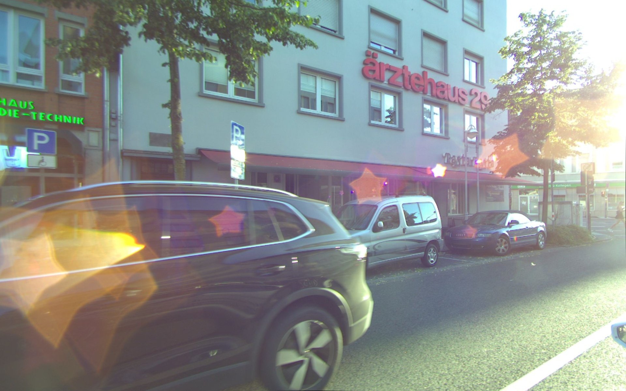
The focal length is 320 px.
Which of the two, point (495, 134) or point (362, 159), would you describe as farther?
point (495, 134)

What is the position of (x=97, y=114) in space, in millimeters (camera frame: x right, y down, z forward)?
(-5417, -1989, 7998)

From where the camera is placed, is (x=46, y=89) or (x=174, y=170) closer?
(x=174, y=170)

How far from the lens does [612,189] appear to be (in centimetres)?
3529

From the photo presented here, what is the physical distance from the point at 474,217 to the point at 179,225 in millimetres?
10988

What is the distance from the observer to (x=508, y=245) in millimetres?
11310

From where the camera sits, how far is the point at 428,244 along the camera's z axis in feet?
26.5

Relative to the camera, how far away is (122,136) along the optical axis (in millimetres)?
8324

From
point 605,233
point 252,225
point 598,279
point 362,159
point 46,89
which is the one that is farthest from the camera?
point 605,233

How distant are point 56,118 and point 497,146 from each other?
1660 centimetres

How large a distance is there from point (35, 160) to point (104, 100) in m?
2.81

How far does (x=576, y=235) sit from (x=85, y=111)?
17.4m

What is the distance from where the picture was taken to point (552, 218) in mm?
15248

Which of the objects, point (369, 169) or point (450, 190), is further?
point (450, 190)

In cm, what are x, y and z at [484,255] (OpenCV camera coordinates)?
(488, 160, 929)

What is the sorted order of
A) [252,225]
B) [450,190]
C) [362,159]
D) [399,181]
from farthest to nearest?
[450,190]
[399,181]
[362,159]
[252,225]

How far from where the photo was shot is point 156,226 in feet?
8.33

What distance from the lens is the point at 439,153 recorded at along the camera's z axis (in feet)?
51.7

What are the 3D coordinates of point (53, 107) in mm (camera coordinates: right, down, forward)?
(-6162, -2056, 7551)

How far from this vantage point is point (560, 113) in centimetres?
1320

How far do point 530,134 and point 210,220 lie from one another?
17.4 m

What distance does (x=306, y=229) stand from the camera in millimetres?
2683

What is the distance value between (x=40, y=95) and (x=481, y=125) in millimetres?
18921
